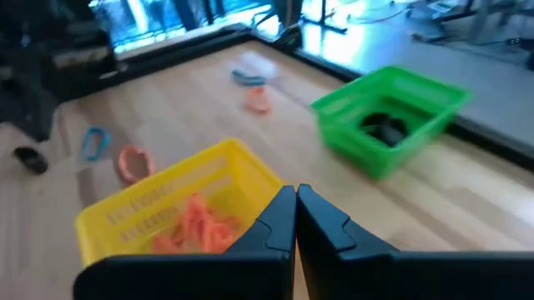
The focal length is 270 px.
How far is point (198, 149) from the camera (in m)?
0.36
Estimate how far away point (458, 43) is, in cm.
248.8
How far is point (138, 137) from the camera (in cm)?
38.7
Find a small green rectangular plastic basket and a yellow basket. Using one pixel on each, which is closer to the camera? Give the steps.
Small green rectangular plastic basket: pixel (394, 92), depth ≈ 37.6 cm
Yellow basket: pixel (225, 174), depth ≈ 28.5 cm
Comparison: 28.5 < 37.6
Closer to the camera: yellow basket
